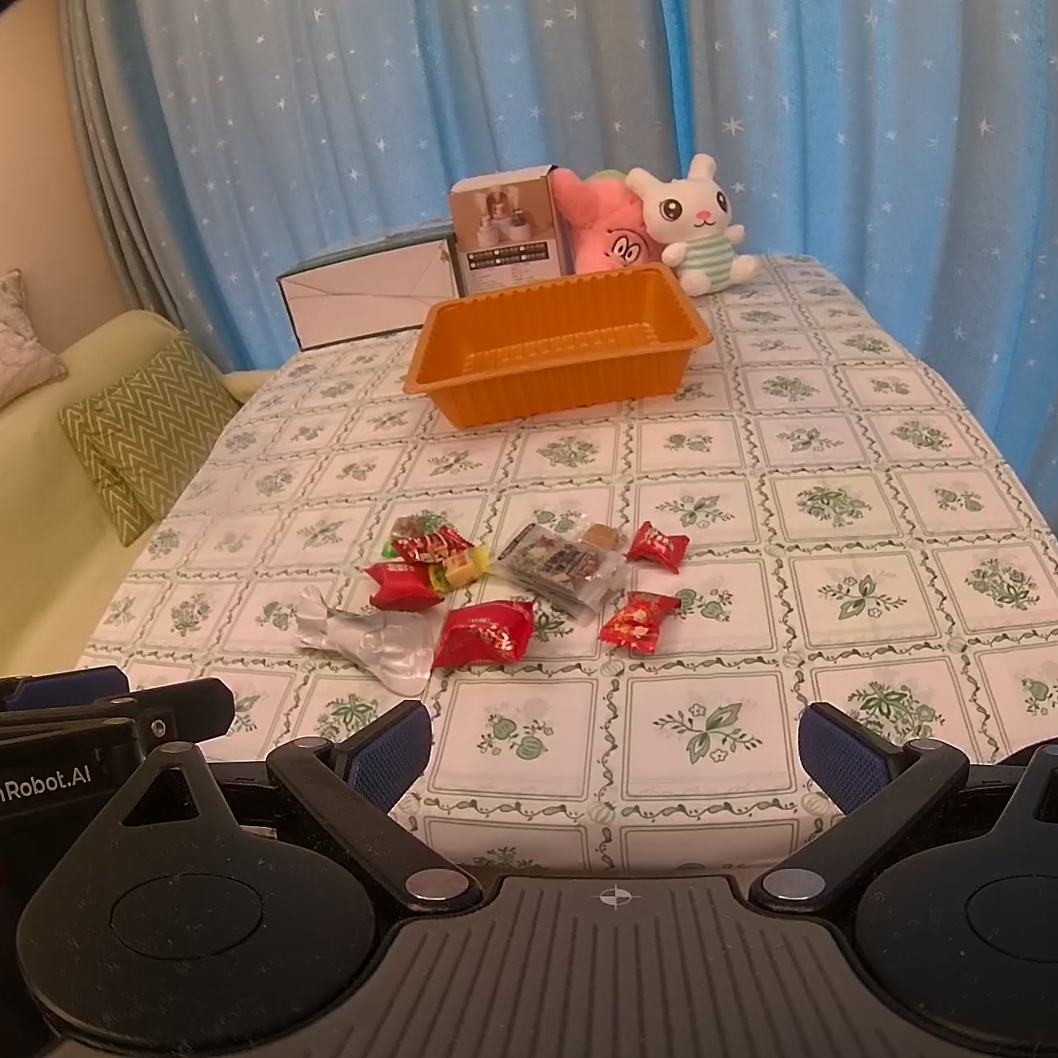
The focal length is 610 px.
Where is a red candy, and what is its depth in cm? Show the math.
Location: (491, 633)
Edges: (480, 604), (486, 662)
Span in the image = √((486 − 480)² + (662 − 604)²) = 58 px
Real span ≈ 3.4 cm
Distance from the camera = focal length × real span ÷ span in the image = 610 × 3.4 ÷ 58 = 35.8 cm
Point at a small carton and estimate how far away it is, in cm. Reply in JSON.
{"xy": [504, 215], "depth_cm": 69.0}
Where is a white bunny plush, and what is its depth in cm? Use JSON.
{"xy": [686, 215], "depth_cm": 66.3}
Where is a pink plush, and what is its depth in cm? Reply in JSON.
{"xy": [605, 215], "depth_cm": 70.7}
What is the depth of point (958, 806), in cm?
7.4
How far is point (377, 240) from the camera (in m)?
0.760
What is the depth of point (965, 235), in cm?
76.8
